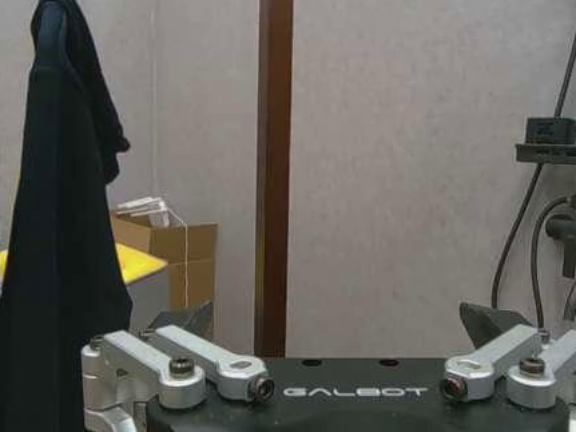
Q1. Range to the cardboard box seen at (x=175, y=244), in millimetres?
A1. 2140 millimetres

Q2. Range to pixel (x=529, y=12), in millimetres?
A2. 1177 millimetres

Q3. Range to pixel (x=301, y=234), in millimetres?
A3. 1698 millimetres

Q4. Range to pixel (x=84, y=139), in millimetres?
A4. 503 millimetres

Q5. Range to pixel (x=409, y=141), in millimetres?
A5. 1419 millimetres

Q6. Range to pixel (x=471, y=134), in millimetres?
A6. 1299 millimetres

